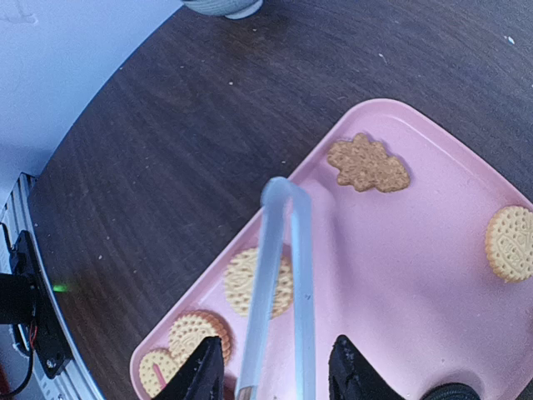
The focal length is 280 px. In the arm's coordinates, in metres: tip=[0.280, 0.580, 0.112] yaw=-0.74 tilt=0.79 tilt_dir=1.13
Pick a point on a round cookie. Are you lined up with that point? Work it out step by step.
Round cookie: pixel (510, 231)
Going straight down, the gripper lands at: (305, 329)
Offset right in the image ≈ 0.134 m
Offset up in the image ≈ 0.041 m
Image right, in the arm's axes = (cos(yaw), sin(yaw)) = (cos(-0.74), sin(-0.74)) = (0.738, -0.674)
Image up, in the arm's axes = (-sin(yaw), cos(yaw)) = (0.674, 0.738)
Move = offset right * image right + offset up * image up = 0.134 * (0.738, -0.674) + 0.041 * (0.674, 0.738) = (0.127, -0.060) m
Target = tip + move = (0.280, 0.580) + (0.127, -0.060) = (0.407, 0.520) m
Length of the move = sqrt(0.127^2 + (-0.060)^2) = 0.140 m
Lined up (within 0.02 m)? 0.140 >= 0.02, so no
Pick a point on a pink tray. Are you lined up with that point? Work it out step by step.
Pink tray: pixel (405, 283)
Going straight down, the gripper lands at: (305, 329)
Offset right in the image ≈ 0.061 m
Offset up in the image ≈ 0.021 m
Image right, in the arm's axes = (cos(yaw), sin(yaw)) = (cos(-0.74), sin(-0.74)) = (0.738, -0.674)
Image up, in the arm's axes = (-sin(yaw), cos(yaw)) = (0.674, 0.738)
Move = offset right * image right + offset up * image up = 0.061 * (0.738, -0.674) + 0.021 * (0.674, 0.738) = (0.059, -0.026) m
Target = tip + move = (0.280, 0.580) + (0.059, -0.026) = (0.339, 0.554) m
Length of the move = sqrt(0.059^2 + (-0.026)^2) = 0.064 m
Lined up (within 0.02 m)? 0.064 >= 0.02, so no
